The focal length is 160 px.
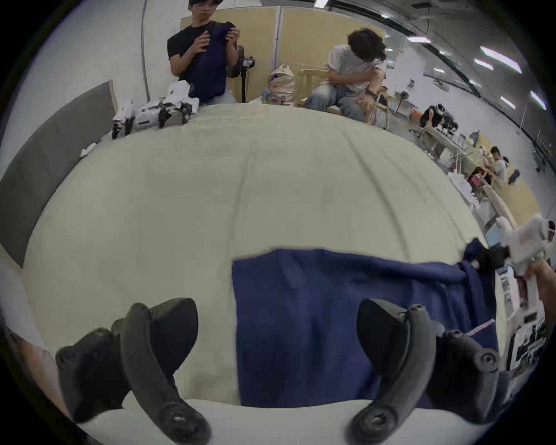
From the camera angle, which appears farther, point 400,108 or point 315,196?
point 400,108

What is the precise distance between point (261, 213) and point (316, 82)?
54.88 inches

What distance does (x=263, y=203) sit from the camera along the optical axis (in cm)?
26.0

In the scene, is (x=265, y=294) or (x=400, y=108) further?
(x=400, y=108)

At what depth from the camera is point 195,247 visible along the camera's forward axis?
20.4 centimetres

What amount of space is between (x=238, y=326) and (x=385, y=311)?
0.140 m

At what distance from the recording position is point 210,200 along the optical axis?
0.257m

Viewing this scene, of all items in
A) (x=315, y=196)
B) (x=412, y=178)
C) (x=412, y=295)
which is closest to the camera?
(x=412, y=295)

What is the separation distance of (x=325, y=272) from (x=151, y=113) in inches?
35.43

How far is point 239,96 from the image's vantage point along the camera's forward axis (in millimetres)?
1290

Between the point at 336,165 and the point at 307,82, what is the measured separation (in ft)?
3.807

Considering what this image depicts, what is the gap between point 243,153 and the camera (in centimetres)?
35.4

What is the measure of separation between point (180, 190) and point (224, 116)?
0.448 m

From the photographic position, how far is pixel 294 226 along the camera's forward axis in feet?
0.775

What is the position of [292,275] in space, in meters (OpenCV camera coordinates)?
(0.016, 0.059, 0.180)

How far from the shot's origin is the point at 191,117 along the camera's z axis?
0.557 meters

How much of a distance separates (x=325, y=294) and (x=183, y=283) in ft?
0.561

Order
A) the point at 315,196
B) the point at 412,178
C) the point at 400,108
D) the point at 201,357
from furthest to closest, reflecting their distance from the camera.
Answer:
the point at 400,108
the point at 412,178
the point at 315,196
the point at 201,357

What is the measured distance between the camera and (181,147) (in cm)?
37.5

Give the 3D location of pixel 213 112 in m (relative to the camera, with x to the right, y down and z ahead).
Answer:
(-0.281, -0.486, 0.583)

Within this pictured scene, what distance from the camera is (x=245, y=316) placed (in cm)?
15.3

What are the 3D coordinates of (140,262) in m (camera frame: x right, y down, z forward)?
(-0.199, 0.056, 0.179)

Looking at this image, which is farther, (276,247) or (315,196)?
(315,196)
